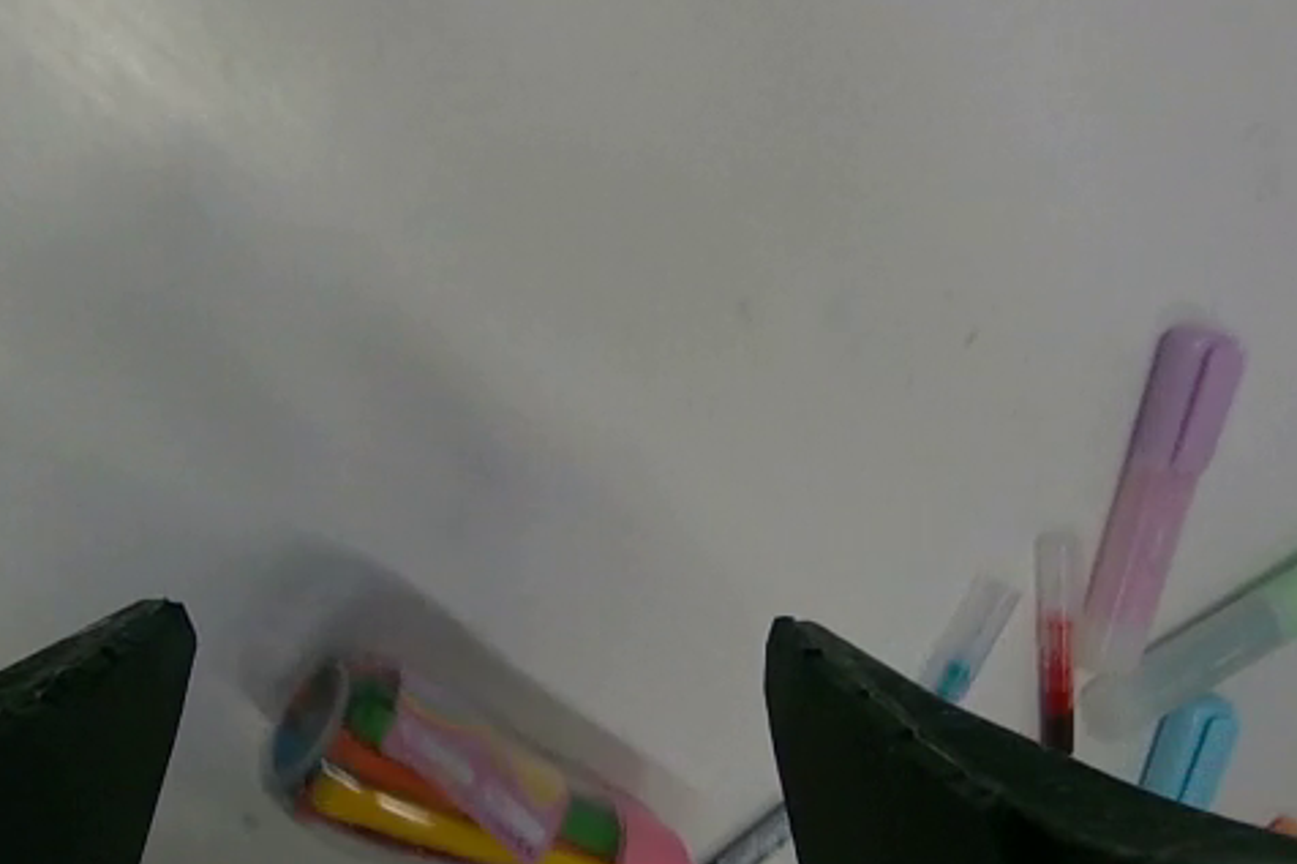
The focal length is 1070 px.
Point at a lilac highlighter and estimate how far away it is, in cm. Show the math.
Position in the image: (1200, 363)
Endpoints: (1097, 668), (1209, 329)
Apparent size = √((1209 - 1097)² + (668 - 329)²) = 357 px
True size ≈ 11.8 cm
Distance from the camera = focal length × true size / apparent size = 1070 × 11.8 / 357 = 35.4 cm
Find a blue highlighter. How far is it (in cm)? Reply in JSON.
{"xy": [1200, 737], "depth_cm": 39.1}
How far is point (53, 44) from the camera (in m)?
0.228
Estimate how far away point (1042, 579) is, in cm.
35.3
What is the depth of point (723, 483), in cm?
30.7
